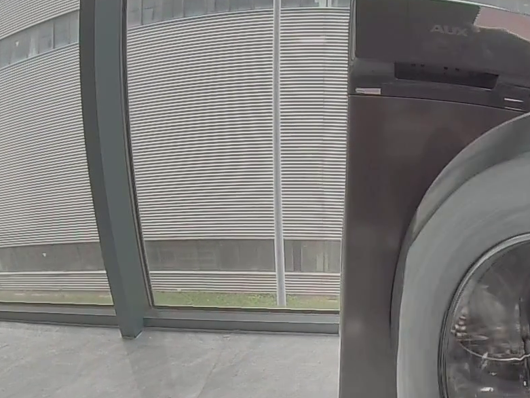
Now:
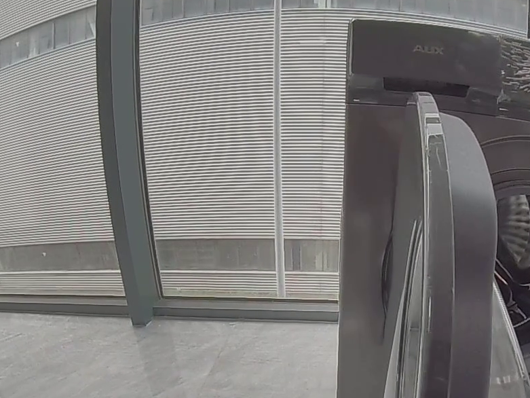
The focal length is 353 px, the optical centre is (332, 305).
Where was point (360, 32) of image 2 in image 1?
[368, 13]
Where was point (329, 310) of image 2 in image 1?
[328, 322]
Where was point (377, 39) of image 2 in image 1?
[388, 17]
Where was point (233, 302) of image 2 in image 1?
[229, 313]
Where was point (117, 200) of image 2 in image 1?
[104, 205]
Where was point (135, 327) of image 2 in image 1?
[124, 339]
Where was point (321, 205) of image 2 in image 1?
[322, 205]
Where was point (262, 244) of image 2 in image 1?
[262, 245]
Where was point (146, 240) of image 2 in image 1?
[135, 247]
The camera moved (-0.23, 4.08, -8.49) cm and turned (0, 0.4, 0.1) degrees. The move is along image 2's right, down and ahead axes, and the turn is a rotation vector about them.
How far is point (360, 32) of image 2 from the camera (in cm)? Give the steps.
Match in image 1: (368, 13)
Lens distortion: too large to triangulate
Depth ≈ 40.8 cm
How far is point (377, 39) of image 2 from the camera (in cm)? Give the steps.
Match in image 1: (388, 17)
Lens distortion: too large to triangulate
Depth ≈ 40.8 cm
